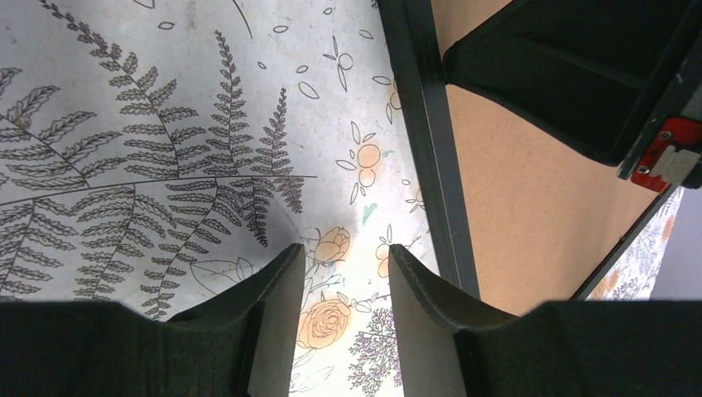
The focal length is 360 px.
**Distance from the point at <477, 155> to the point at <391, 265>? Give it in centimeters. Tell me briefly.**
Around 10 centimetres, point to point.

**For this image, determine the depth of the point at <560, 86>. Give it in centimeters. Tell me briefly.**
Around 12 centimetres.

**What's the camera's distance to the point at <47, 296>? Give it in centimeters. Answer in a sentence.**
The depth is 11 centimetres.

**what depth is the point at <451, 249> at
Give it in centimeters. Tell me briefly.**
20 centimetres or so.

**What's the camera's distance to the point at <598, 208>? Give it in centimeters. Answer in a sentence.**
It's 31 centimetres away.

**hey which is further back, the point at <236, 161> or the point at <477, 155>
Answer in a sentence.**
It's the point at <477, 155>.

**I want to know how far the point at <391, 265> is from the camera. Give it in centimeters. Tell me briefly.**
Somewhere near 13 centimetres.

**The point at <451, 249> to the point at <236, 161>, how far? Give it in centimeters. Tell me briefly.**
13 centimetres

